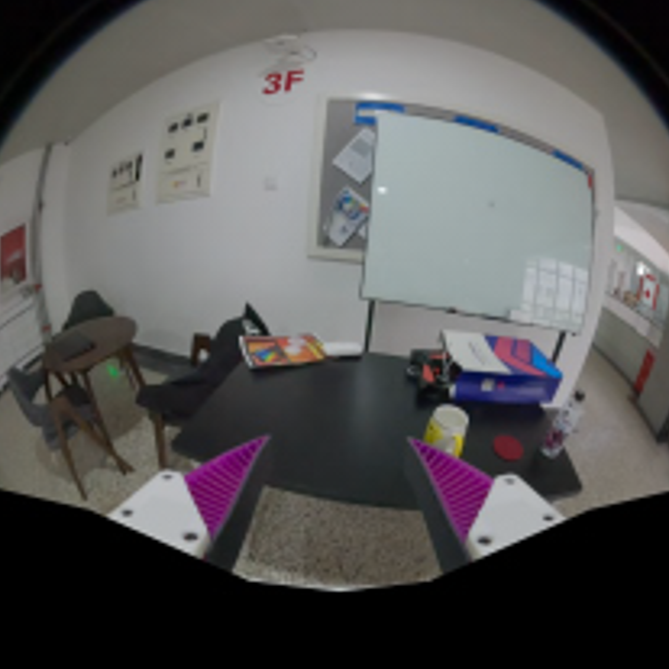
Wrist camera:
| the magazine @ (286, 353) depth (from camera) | 0.944 m |
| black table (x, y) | (328, 405) |
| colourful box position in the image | (502, 363) |
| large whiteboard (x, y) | (479, 218) |
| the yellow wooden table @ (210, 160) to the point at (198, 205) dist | not in the image |
